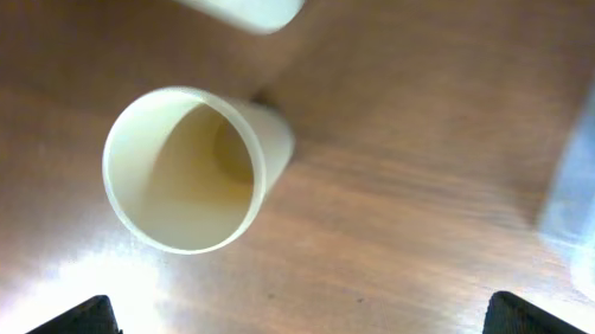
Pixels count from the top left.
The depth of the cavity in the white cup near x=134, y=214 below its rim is 0.163 metres.
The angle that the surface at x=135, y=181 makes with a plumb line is 7°.
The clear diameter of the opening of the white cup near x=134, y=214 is 0.085 metres.
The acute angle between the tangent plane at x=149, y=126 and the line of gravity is 4°.
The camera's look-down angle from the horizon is 77°.
